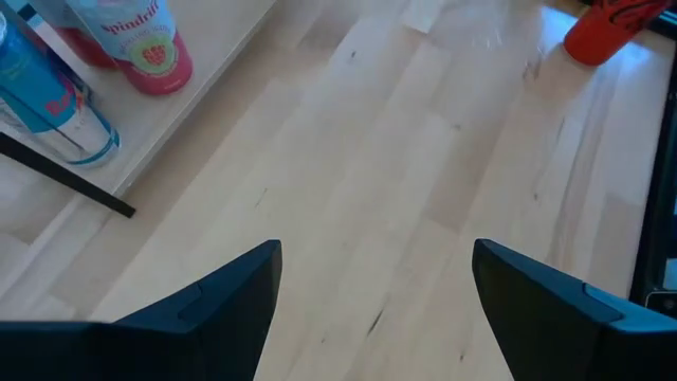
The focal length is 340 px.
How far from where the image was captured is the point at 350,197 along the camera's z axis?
376mm

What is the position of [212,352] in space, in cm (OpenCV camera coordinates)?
(-2.4, 3.0, 6.4)

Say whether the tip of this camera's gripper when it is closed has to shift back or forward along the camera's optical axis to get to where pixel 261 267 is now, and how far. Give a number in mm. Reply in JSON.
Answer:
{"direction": "back", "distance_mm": 23}

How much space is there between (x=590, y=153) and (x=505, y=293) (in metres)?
0.436

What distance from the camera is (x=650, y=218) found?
39.8cm

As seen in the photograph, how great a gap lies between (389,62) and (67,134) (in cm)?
35.5

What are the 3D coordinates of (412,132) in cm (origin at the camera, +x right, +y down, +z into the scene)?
(8.5, -7.4, 41.1)

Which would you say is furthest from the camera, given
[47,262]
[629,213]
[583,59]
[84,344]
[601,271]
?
[583,59]

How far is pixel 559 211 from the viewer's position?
0.390 metres

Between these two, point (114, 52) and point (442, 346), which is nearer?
point (114, 52)

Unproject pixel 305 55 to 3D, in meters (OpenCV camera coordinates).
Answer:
(-0.047, -0.179, 0.440)

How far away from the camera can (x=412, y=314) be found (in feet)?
1.106

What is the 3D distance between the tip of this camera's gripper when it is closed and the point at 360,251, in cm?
24.9

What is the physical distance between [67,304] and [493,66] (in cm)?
55.5

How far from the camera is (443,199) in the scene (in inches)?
15.09

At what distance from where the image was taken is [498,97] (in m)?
0.440

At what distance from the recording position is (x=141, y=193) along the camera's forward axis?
35.9 cm

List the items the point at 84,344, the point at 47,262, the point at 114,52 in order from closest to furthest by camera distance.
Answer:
the point at 84,344 < the point at 114,52 < the point at 47,262

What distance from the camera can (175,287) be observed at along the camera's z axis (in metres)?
0.329

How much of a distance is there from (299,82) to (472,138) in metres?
0.222

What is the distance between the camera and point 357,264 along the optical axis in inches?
13.81

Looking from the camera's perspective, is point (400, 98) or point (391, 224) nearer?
point (391, 224)

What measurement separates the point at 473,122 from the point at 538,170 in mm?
96

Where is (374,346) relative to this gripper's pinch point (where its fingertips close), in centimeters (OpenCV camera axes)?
(2.2, 12.6, 21.5)

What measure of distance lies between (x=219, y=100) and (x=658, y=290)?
520 millimetres

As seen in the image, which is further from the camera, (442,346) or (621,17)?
(621,17)

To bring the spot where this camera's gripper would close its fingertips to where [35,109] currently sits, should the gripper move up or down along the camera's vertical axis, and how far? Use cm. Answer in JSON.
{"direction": "up", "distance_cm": 7.9}
